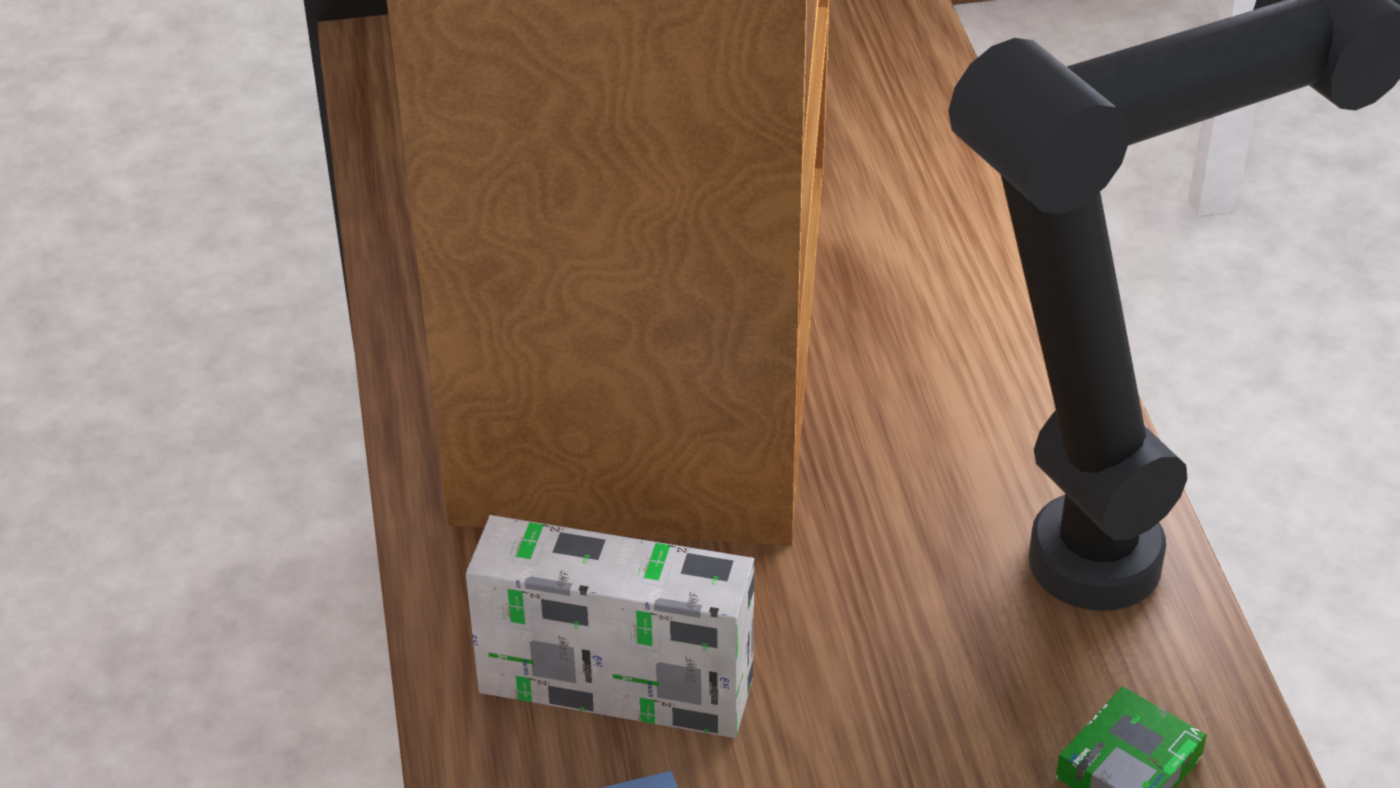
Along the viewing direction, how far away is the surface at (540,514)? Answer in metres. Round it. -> about 1.9 m
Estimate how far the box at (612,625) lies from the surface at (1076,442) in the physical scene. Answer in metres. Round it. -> about 0.4 m
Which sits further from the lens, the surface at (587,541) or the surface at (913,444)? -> the surface at (913,444)
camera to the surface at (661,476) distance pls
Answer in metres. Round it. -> about 1.8 m
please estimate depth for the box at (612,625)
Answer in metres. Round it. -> about 1.7 m
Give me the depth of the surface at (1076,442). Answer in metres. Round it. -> about 1.7 m
